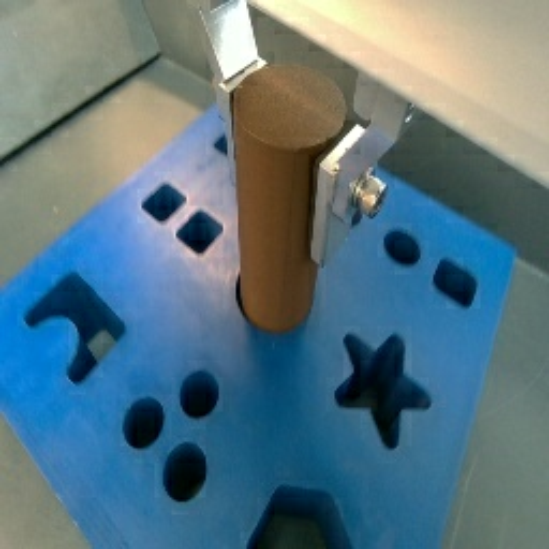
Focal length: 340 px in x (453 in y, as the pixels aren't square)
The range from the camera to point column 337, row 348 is 0.171 m.
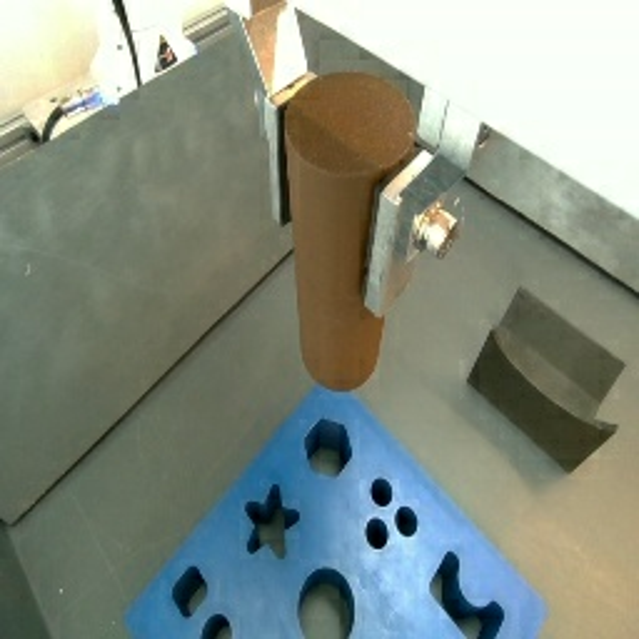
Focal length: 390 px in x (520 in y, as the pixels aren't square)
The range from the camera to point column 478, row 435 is 0.410 m.
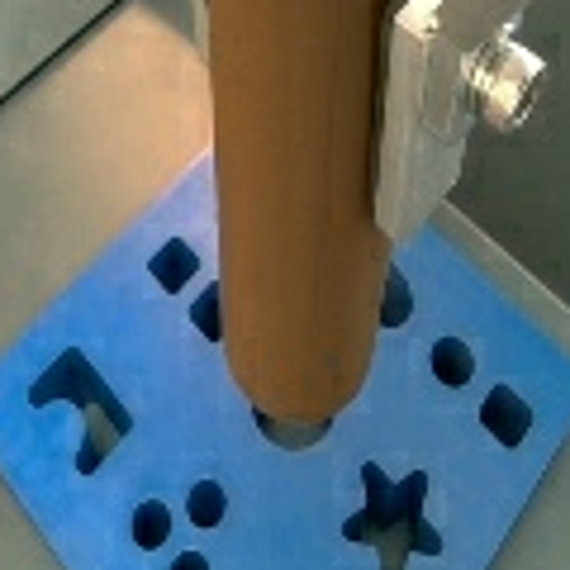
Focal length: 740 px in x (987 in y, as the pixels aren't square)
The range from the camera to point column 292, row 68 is 0.117 m.
